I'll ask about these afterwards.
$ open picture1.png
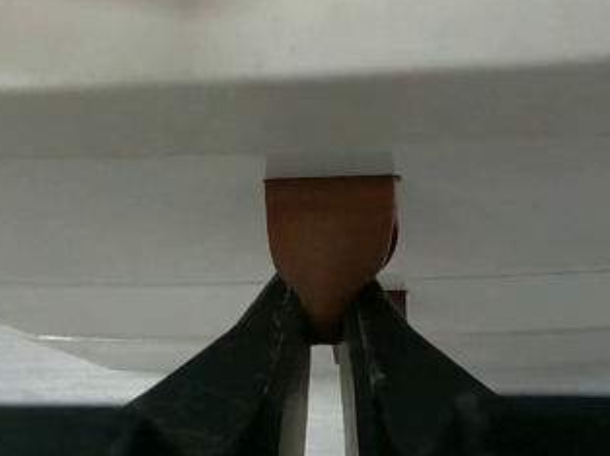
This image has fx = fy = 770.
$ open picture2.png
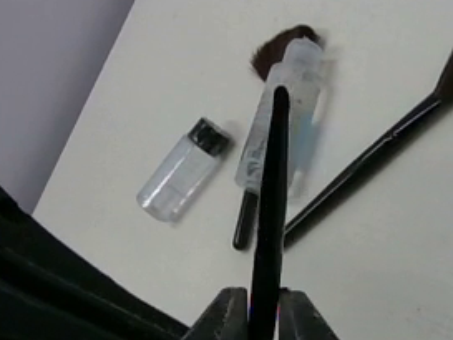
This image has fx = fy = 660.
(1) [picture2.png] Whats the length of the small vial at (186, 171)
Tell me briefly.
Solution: Roughly 91 mm.
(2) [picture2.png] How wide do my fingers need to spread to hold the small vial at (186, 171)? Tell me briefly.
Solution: 38 mm, roughly.
